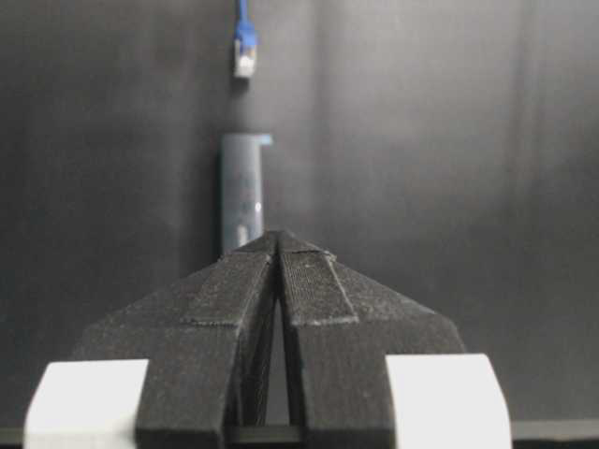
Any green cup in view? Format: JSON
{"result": false}

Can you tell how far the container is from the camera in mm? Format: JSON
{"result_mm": null}

How far off is the spot at pixel (332, 80) from whoever took this picture in mm? Format: JSON
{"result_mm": 372}

